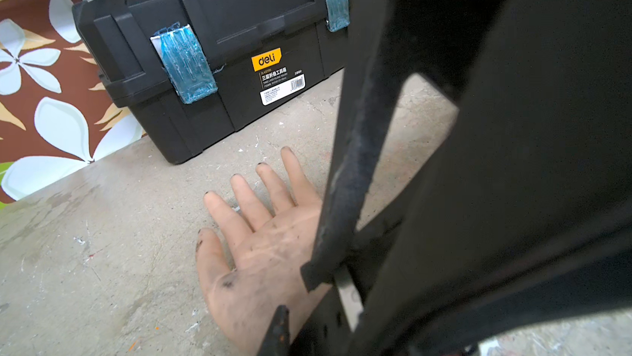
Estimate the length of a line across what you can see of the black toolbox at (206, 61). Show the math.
Real span ≈ 31.6 cm
Edges: (105, 87), (329, 30)
Apparent span = √((329 - 105)² + (87 - 30)²) = 231 px
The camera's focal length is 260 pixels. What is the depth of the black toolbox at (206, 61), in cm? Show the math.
Distance = focal length · real span / apparent span = 260 · 31.6 / 231 = 35.6 cm
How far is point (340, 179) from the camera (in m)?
0.061
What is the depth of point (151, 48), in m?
0.276
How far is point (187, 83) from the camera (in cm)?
30.2
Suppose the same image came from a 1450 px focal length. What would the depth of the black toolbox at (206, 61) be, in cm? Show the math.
Distance = focal length · real span / apparent span = 1450 · 31.6 / 231 = 198.4 cm
